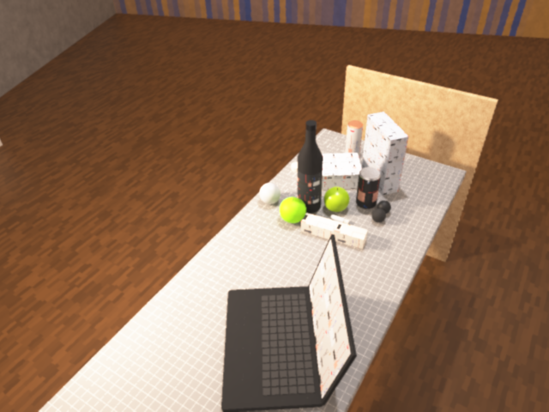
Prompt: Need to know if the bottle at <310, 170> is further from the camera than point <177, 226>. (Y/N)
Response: N.

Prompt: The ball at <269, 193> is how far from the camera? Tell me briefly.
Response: About 5 ft.

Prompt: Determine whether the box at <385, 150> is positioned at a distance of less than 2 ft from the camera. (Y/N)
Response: N.

